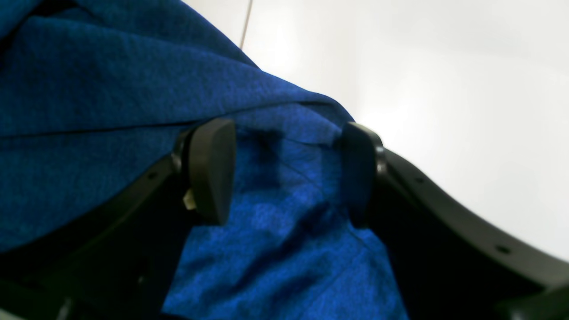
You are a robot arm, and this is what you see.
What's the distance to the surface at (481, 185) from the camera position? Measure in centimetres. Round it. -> 16 cm
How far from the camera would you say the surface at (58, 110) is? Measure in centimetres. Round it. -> 11 cm
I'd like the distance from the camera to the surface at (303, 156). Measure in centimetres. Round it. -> 12 cm
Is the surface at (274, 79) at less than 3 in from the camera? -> No
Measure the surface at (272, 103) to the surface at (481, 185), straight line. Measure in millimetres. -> 151 mm
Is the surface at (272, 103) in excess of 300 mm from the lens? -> No
